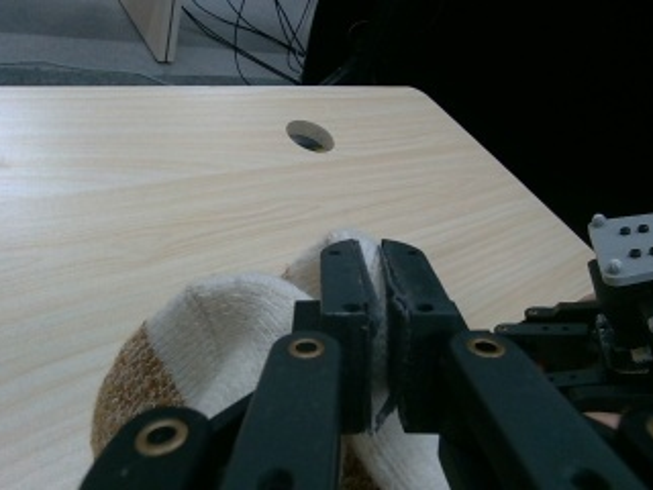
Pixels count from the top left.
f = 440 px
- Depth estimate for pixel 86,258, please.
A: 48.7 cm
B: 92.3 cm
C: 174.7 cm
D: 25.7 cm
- D
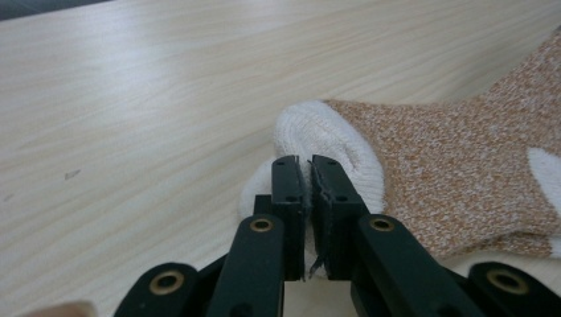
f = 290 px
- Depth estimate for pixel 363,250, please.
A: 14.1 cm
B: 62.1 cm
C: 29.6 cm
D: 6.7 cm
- D
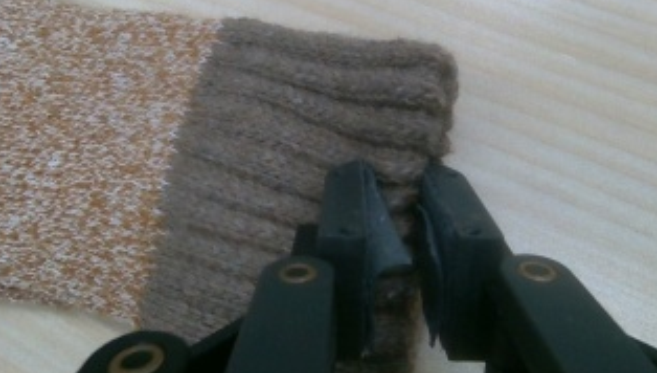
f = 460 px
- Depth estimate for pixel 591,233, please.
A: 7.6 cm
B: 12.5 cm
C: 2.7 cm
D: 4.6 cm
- B
